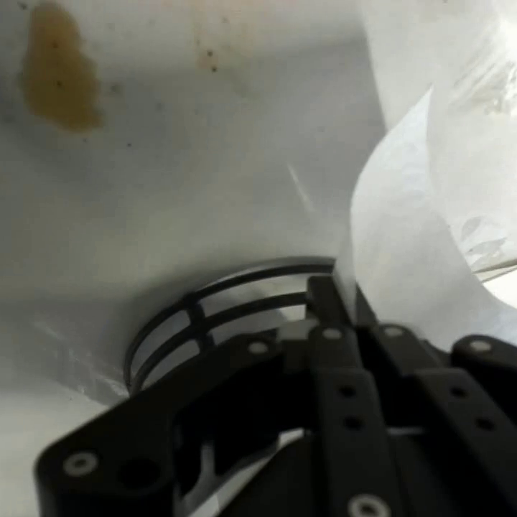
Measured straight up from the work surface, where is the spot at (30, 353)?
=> around 0.0 centimetres
